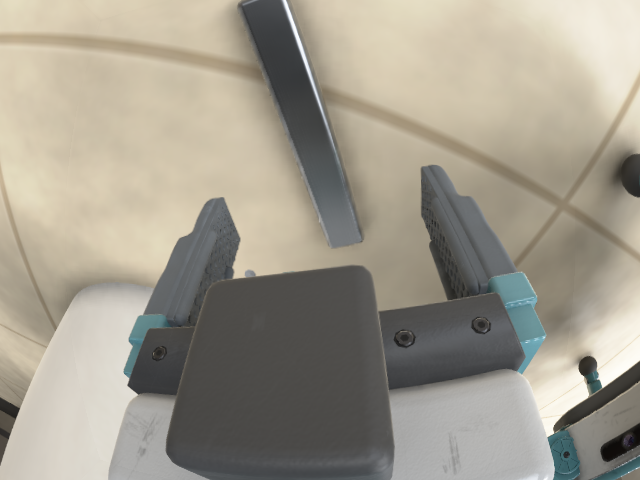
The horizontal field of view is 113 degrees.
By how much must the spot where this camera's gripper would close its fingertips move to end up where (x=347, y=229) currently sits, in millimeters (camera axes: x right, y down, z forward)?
(22, 8, 122)

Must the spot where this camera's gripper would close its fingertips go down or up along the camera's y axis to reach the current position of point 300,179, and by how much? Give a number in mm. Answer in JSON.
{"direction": "up", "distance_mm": 33}

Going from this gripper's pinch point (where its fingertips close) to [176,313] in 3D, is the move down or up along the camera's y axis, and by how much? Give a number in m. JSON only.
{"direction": "down", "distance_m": 0.042}

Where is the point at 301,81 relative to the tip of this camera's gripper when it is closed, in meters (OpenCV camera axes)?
(-0.014, -0.088, 0.042)

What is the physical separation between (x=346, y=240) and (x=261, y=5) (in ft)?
0.658

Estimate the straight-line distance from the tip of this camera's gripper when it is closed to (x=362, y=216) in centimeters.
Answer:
14.0

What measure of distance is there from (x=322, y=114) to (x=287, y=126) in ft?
0.086

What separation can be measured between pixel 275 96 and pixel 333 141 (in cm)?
5.3

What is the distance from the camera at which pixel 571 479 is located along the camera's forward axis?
197 mm

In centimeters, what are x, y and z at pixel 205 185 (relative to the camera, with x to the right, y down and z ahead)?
(-10.0, -4.8, 27.1)

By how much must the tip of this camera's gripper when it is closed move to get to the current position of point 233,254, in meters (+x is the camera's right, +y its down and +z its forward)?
(-0.045, 0.025, 0.001)

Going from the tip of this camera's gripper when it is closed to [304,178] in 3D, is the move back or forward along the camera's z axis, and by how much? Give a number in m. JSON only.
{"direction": "forward", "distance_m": 0.091}

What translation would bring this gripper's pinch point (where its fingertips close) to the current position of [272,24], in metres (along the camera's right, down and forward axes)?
(-0.032, -0.119, 0.016)

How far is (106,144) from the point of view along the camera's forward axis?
0.787 feet

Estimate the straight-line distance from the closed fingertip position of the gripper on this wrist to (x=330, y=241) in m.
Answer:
0.132

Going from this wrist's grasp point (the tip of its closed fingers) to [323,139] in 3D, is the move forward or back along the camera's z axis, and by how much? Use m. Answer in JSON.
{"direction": "forward", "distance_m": 0.069}

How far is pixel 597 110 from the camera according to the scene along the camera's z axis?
0.683ft

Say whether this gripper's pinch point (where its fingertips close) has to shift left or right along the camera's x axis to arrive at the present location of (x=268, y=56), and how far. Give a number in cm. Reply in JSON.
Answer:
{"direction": "left", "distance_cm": 3.6}

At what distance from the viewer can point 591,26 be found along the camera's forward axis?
0.528 ft

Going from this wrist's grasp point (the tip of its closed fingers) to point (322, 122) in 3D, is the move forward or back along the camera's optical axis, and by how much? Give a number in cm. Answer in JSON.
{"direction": "forward", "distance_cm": 6.1}
